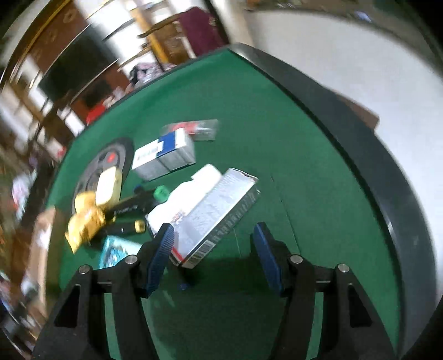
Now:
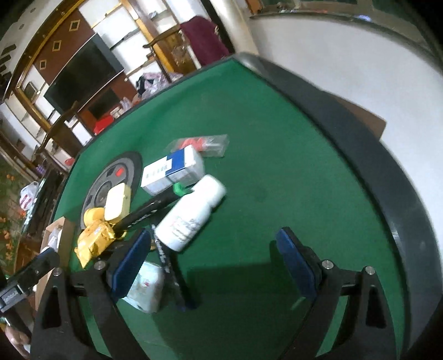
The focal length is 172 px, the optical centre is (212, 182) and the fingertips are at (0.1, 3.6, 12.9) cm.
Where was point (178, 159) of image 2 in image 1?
[169, 141]
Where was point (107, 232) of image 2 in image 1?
[97, 216]
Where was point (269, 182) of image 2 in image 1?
[261, 167]
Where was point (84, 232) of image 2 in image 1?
[75, 217]
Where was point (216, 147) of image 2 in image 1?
[207, 131]
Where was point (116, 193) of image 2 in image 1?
[108, 177]
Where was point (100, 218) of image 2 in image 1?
[91, 202]
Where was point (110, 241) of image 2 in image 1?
[100, 225]
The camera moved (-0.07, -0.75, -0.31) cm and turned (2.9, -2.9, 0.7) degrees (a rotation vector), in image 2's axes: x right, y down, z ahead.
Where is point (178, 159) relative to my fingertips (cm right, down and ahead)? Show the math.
In image 1: (169, 141)
Lens distortion: small
Corrected for the turn = (169, 141) rotated by (-2.9, 2.9, -0.7) degrees = (178, 151)
Disparity in y = 151 - 159 = -8 px, too small to triangulate
Depth ≈ 21.2 cm
Right of the camera ≈ -4.4 cm
Down from the camera ≈ -3.0 cm
From the fingertips = (right, down, depth) - fingertips = (-4.4, -3.0, 21.2) - (0.1, 3.6, 12.9) = (-4.5, -6.6, 8.3) cm
Between the fingers? no
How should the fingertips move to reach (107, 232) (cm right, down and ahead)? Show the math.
In image 1: (97, 216)
Lens distortion: too large to triangulate
Depth ≈ 19.5 cm
Right of the camera ≈ -14.4 cm
Down from the camera ≈ 6.8 cm
From the fingertips = (right, down, depth) - fingertips = (-14.4, 6.8, 19.5) - (0.1, 3.6, 12.9) = (-14.5, 3.2, 6.6) cm
Between the fingers? no
